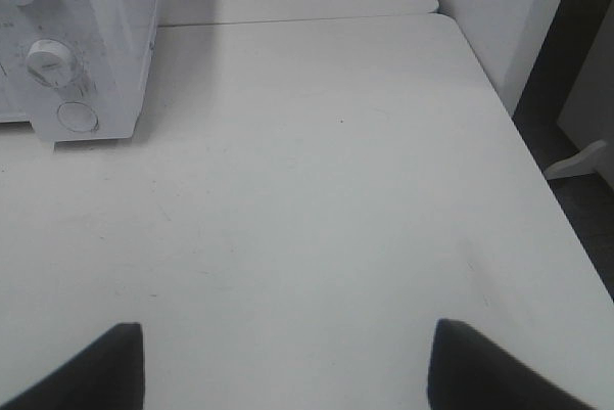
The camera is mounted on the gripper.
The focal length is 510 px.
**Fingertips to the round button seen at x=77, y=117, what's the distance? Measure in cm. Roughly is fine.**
44cm

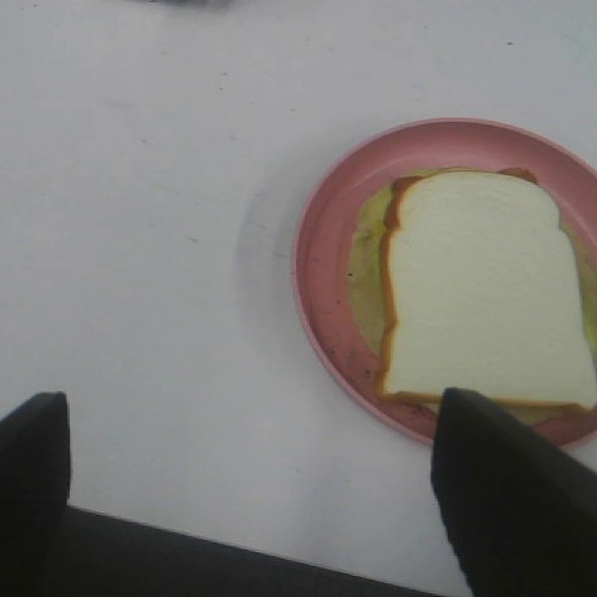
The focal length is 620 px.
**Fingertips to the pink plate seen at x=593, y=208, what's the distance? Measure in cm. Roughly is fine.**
35cm

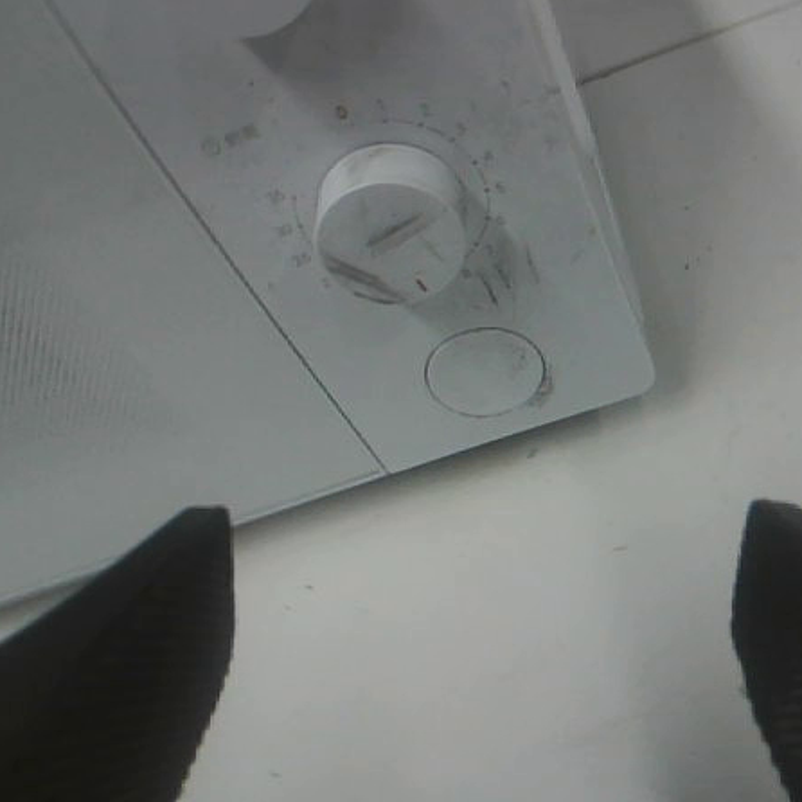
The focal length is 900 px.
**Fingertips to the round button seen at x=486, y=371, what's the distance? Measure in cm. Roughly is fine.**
15cm

